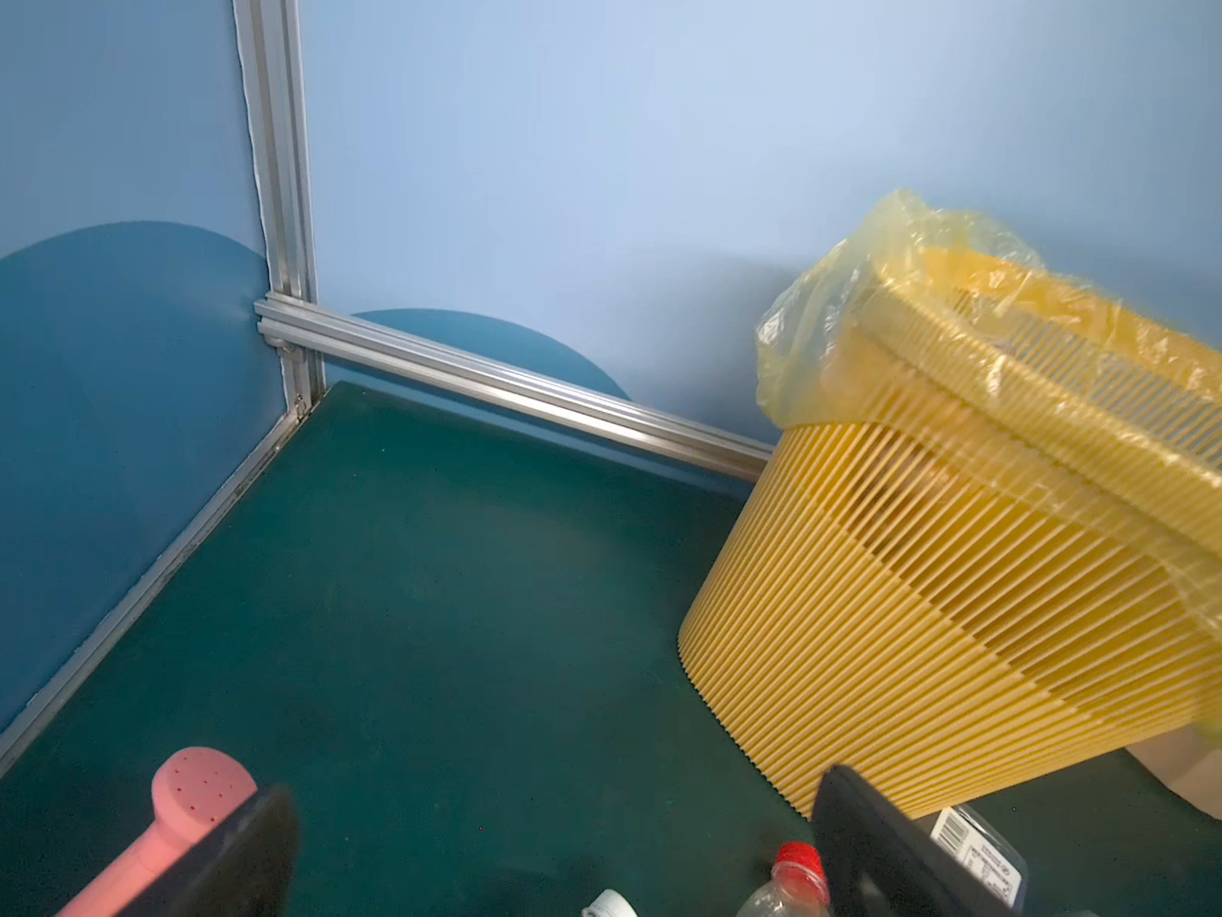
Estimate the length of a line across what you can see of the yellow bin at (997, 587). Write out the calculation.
Physical span ≈ 30.3 cm
Opposite edges: (984, 253), (984, 792)
Span in pixels = 792 − 253 = 539 px
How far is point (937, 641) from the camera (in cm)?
25.6
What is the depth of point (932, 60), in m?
0.35
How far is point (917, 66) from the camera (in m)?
0.35
